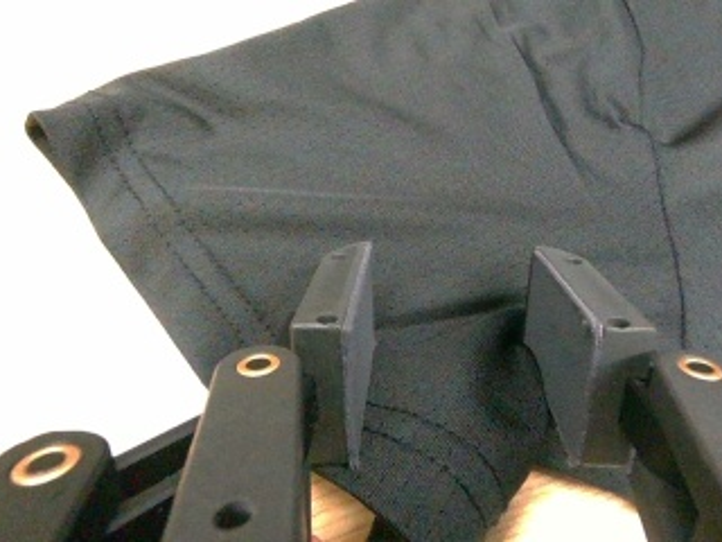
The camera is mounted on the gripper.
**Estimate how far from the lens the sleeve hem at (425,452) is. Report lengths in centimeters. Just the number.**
8.5

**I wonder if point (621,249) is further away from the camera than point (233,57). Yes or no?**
no

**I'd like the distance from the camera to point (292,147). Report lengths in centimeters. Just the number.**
12.8

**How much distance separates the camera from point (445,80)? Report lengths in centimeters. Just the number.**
15.0

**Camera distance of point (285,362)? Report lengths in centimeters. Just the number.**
7.1

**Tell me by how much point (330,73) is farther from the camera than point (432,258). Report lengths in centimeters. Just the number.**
4.2

